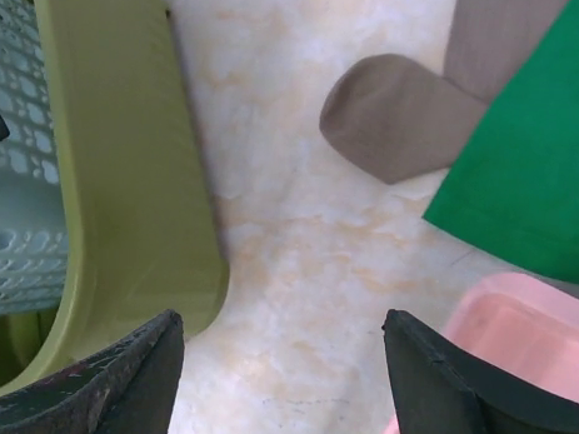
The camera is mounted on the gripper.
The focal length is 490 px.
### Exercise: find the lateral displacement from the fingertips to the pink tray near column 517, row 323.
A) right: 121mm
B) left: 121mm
A

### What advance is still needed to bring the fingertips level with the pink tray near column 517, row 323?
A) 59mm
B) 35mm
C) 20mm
A

